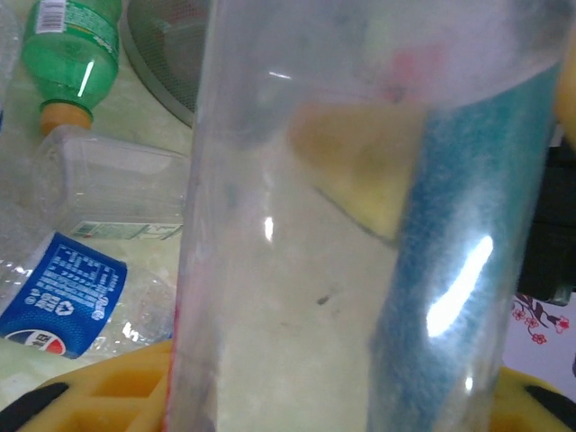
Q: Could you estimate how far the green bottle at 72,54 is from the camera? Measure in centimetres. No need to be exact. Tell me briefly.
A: In camera coordinates, the green bottle at 72,54 has a depth of 24 centimetres.
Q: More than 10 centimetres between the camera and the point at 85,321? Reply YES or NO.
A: YES.
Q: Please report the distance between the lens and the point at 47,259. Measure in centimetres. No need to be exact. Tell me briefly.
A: Looking through the camera, the point at 47,259 is about 17 centimetres away.
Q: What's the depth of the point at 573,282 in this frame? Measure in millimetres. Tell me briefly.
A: Looking through the camera, the point at 573,282 is about 111 millimetres away.
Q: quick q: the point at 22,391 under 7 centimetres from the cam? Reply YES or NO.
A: NO.
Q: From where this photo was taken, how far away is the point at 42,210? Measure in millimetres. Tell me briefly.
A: From the lens, the point at 42,210 is about 216 millimetres away.
